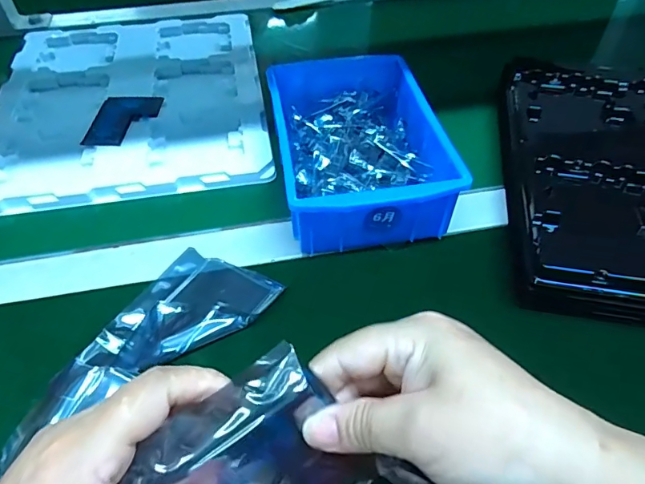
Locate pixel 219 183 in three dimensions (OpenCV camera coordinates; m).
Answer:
(-0.094, -0.053, 0.434)

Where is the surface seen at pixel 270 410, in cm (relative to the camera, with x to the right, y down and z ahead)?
(-2.2, 7.0, 19.8)

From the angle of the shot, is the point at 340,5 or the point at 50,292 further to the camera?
the point at 340,5

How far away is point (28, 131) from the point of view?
49.1cm

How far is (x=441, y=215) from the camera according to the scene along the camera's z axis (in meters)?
0.367

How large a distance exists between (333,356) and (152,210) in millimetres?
322

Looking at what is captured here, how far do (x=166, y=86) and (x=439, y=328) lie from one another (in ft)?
1.527

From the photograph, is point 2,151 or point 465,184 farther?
point 2,151

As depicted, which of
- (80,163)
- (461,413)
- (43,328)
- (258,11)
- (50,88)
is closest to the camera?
(461,413)

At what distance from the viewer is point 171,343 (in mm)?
320

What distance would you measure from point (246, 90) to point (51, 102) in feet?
0.714

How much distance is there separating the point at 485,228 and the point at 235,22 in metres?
0.442

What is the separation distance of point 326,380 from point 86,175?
1.111ft

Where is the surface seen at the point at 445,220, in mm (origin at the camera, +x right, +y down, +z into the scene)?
(96, -17, 373)

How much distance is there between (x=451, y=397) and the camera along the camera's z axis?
0.571 ft

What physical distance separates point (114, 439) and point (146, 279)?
21.0 centimetres

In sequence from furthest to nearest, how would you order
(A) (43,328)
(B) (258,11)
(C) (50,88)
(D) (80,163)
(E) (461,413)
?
(B) (258,11)
(C) (50,88)
(D) (80,163)
(A) (43,328)
(E) (461,413)

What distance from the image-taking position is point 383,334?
0.662ft

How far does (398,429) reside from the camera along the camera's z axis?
0.586ft

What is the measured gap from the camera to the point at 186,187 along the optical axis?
43.5 centimetres

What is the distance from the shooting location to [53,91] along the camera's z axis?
0.539 meters

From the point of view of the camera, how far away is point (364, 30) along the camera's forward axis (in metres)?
0.738
